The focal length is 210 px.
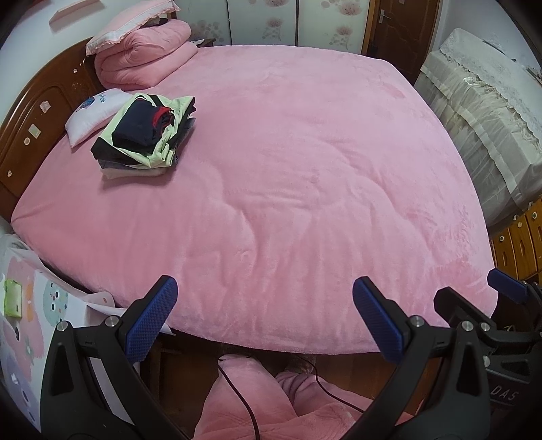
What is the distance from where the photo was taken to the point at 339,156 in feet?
2.033

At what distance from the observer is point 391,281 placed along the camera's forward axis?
42.5cm

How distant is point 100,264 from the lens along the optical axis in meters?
0.448

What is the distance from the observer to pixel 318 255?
0.466m

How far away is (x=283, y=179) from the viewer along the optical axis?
0.571 meters

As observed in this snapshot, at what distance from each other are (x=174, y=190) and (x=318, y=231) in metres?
0.416

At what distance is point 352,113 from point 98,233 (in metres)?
1.047

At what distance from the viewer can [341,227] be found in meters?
0.496

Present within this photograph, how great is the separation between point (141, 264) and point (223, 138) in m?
0.477

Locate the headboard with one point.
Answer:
(37, 135)

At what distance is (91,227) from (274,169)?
639 mm

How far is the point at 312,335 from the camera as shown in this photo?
0.400 metres

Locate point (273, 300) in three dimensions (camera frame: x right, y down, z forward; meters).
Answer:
(0.006, 0.175, 0.420)

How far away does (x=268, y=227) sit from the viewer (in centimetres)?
49.9

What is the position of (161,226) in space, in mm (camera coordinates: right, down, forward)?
(-294, 21, 504)

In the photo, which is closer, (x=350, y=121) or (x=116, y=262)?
(x=116, y=262)

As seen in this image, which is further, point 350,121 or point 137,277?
point 350,121
